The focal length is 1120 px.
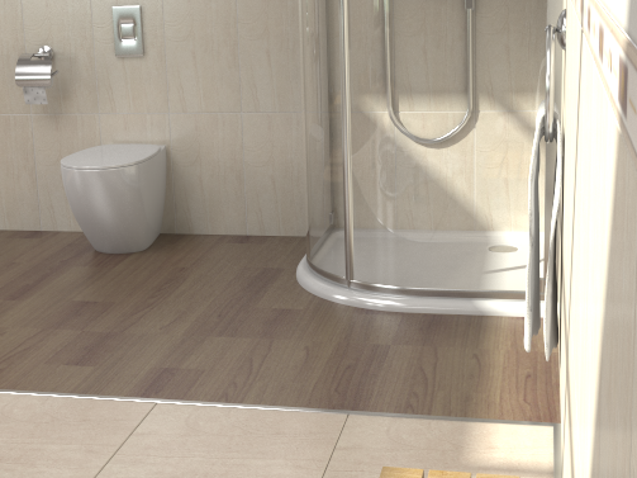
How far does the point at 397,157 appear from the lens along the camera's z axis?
347 cm

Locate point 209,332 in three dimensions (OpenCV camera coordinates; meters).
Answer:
(-0.33, 0.29, 3.42)

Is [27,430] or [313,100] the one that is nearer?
[27,430]

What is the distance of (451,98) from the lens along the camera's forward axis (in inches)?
134

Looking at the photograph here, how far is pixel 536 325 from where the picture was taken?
9.91 feet

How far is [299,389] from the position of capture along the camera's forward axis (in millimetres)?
2965

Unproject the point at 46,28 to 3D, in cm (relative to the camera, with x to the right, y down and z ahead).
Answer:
(-111, -86, 450)

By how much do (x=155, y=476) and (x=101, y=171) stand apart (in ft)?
5.90

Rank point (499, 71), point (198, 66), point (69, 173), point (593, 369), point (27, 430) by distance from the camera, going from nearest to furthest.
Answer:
point (593, 369)
point (27, 430)
point (499, 71)
point (69, 173)
point (198, 66)

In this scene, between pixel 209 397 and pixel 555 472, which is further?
pixel 209 397

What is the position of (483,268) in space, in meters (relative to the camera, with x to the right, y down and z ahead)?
(0.51, 0.09, 3.51)

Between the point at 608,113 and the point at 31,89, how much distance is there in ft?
12.6

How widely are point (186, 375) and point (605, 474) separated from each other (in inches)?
90.6

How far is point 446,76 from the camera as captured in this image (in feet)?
11.1

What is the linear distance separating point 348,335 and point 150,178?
125cm

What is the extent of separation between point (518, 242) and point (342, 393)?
86 centimetres

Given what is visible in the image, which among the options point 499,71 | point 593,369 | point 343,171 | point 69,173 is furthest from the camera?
point 69,173

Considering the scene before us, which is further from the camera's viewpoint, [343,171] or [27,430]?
[343,171]

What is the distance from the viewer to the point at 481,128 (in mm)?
3398

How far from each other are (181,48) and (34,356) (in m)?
1.62

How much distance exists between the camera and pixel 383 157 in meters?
3.49

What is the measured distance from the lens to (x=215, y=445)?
2644 millimetres

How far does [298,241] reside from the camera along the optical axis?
4444mm
